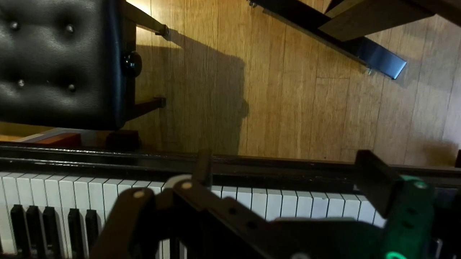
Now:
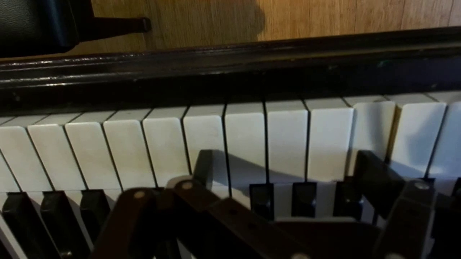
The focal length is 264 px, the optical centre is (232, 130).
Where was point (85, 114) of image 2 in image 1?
[152, 181]
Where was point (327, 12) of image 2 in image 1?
[292, 109]
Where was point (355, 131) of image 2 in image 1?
[252, 201]
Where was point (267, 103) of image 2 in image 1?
[223, 186]
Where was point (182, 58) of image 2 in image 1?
[192, 160]
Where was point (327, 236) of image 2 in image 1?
on the gripper
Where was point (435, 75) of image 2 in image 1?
[283, 183]
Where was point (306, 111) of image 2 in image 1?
[235, 192]
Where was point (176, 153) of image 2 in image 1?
hidden
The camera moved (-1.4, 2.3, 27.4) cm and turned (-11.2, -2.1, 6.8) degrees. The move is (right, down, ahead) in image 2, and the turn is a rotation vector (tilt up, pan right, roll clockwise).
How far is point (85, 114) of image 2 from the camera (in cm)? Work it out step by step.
Match in image 1: (152, 181)
Lens distortion: small
Corrected for the turn = (152, 181) rotated by (11.2, 2.1, -6.8) degrees = (167, 137)
Parallax in x = 167 - 85 = 82 px
Pixels from centre = 167 - 232 = -65 px
Depth = (focal length · move right - pixels from centre · move ahead) / parallax = (264 · (-1.4) - (-65) · 27.4) / 82 = (-369.6 - (-1781)) / 82 = 1411.4 / 82 = 17.2 cm
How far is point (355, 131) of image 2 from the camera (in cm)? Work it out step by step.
Match in image 1: (252, 201)
Lens distortion: small
Corrected for the turn = (252, 201) rotated by (11.2, 2.1, -6.8) degrees = (266, 145)
Parallax in x = 266 - 355 = -89 px
Pixels from centre = 266 - 232 = 34 px
Depth = (focal length · move right - pixels from centre · move ahead) / parallax = (264 · (-1.4) - 34 · 27.4) / (-89) = (-369.6 - 931.6) / (-89) = -1301.2 / (-89) = 14.6 cm
